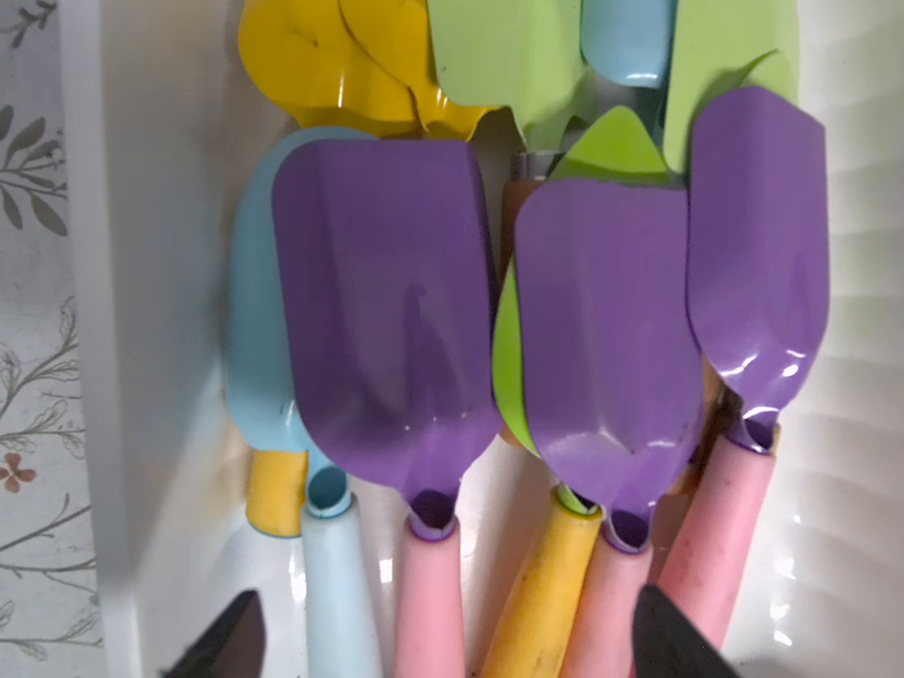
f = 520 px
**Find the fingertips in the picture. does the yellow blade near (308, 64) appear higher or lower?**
higher

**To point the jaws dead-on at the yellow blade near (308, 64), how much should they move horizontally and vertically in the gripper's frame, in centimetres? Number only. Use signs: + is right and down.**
[-3.7, -8.1]

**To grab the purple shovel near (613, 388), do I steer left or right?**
right

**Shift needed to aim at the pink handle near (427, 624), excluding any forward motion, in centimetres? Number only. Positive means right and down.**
[-0.5, 5.6]

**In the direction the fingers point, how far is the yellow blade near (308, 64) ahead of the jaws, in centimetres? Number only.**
9.4

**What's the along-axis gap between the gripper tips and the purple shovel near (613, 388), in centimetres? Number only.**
5.8

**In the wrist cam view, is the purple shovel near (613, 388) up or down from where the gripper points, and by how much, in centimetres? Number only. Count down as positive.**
-0.7

